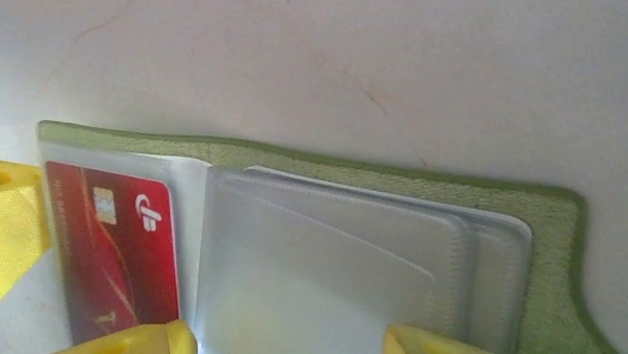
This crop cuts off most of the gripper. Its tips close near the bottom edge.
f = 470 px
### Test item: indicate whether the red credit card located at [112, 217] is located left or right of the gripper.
left

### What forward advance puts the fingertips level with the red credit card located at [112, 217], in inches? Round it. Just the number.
2

